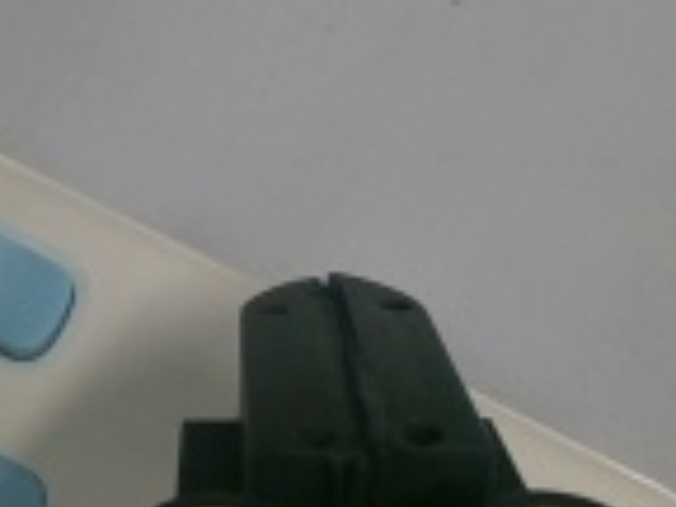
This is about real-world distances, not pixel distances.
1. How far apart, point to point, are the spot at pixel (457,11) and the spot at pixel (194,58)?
5 centimeters
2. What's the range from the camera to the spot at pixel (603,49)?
18 centimeters
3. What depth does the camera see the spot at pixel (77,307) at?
11 centimeters
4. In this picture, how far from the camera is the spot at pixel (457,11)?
18 centimeters
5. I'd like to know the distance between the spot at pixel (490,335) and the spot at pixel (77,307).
7 centimeters
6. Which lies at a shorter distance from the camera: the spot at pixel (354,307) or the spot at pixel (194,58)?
The spot at pixel (354,307)
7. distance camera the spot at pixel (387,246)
16 centimeters
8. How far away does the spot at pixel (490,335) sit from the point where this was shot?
16 centimeters
